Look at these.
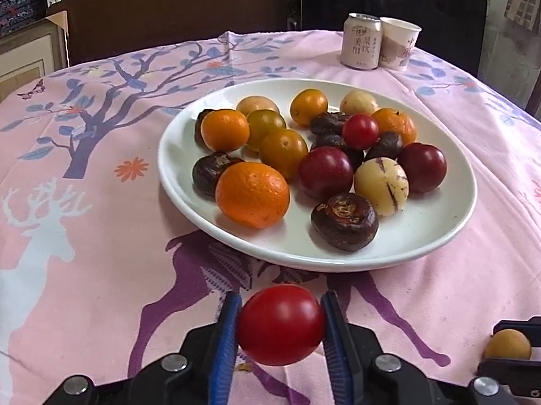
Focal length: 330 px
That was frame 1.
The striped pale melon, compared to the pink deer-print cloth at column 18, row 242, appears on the right side in the image.
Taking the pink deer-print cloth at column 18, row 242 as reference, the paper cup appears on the right side in the photo.
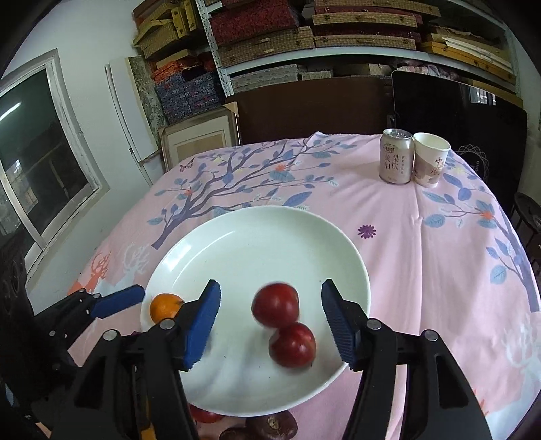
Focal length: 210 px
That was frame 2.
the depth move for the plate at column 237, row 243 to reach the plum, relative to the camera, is closer
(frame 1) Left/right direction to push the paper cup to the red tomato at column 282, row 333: left.
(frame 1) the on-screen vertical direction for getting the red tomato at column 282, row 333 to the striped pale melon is up
